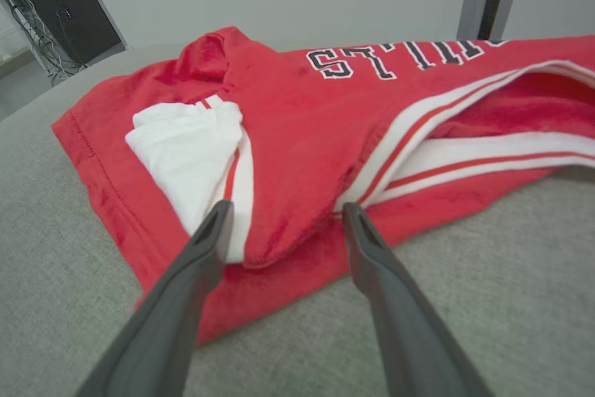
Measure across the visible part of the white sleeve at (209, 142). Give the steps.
True span ≈ 6.2 cm
Endpoints: (154, 180), (241, 121)
Span in pixels = √((241 − 154)² + (180 − 121)²) = 105 px
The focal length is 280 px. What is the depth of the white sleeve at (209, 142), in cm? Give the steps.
Depth = focal length × true span / span in pixels = 280 × 6.2 / 105 = 16.5 cm
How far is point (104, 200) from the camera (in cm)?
17.0
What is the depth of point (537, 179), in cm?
12.5
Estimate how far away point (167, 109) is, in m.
0.205
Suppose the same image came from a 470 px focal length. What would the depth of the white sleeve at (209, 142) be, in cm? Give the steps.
Depth = focal length × true span / span in pixels = 470 × 6.2 / 105 = 27.8 cm
